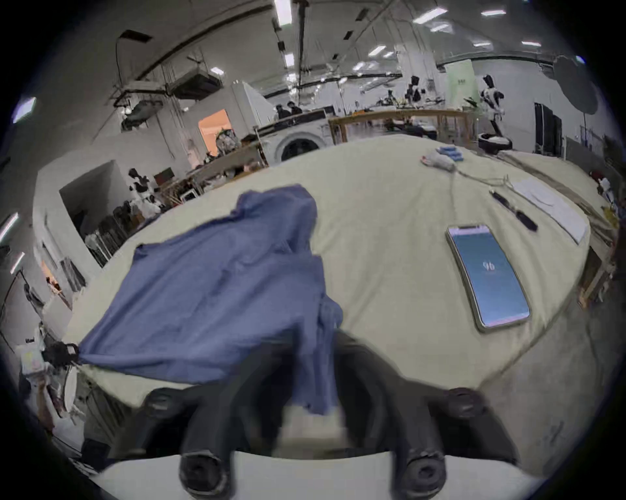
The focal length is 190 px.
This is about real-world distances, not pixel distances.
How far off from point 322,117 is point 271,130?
43.6 cm

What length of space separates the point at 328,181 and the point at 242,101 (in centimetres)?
662.5

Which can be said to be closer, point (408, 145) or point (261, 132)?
point (408, 145)

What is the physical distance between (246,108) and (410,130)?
504.3cm

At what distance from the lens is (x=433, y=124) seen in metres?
2.985

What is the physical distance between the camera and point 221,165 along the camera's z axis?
1530 mm

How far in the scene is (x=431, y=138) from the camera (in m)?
3.046

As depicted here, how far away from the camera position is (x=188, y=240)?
43.4cm

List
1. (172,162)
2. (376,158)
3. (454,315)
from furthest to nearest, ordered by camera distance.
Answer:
(172,162) > (376,158) > (454,315)

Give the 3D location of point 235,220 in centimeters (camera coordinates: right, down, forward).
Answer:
(-19.4, -7.6, 43.8)

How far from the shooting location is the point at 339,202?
37.2cm

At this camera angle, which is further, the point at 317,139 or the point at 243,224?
the point at 317,139

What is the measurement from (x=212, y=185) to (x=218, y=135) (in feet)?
2.316

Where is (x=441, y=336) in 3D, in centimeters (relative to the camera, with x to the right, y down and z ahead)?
(11.7, 7.8, 13.0)

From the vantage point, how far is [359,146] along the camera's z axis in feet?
2.694

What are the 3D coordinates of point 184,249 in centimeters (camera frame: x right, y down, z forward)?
(-32.0, -0.2, 39.2)

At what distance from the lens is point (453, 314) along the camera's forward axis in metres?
0.139

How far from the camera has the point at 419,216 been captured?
264mm

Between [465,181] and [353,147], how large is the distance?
0.664 meters

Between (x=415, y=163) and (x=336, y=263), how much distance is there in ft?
1.454

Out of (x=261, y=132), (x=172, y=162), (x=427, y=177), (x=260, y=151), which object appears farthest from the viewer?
(x=172, y=162)

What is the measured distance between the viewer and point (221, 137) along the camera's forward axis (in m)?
1.464

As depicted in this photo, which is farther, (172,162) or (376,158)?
(172,162)
